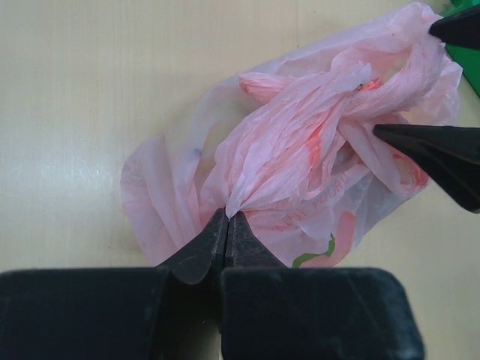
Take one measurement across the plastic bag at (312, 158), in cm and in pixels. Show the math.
True size ≈ 28.4 cm
Edge pixels: (136, 234), (458, 96)
Size in the image = √((458 - 136)² + (234 - 96)²) = 350 px
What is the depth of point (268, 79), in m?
0.185
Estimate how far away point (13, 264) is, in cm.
22.0
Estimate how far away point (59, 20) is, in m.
0.246
